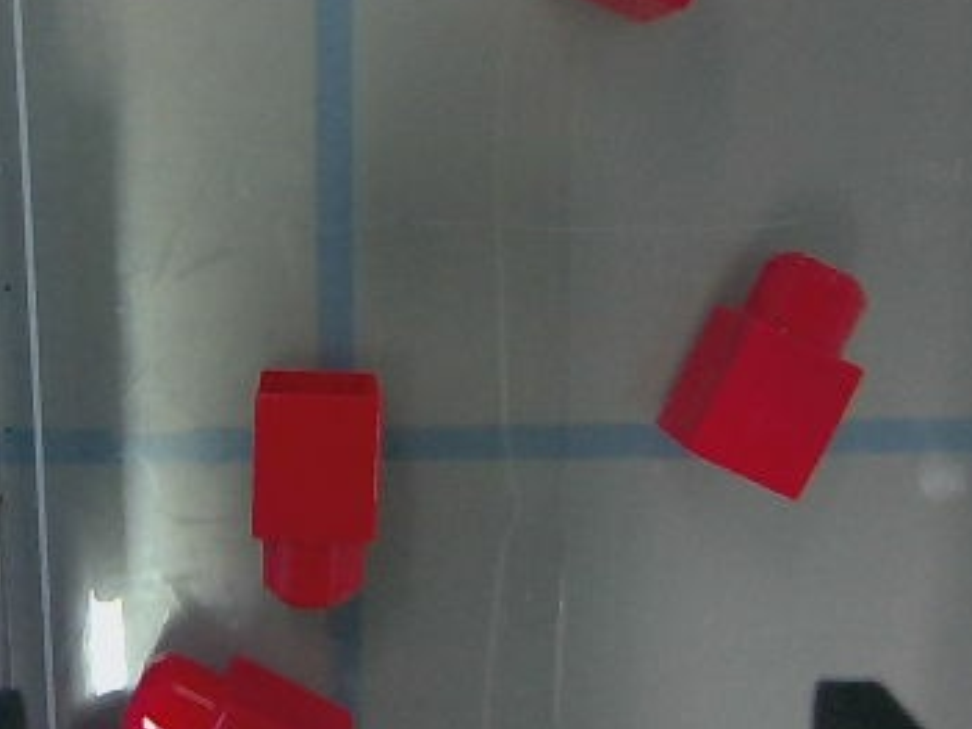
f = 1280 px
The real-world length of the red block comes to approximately 6.0 centimetres.
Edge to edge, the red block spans 3.1 centimetres.
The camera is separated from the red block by 31.7 centimetres.
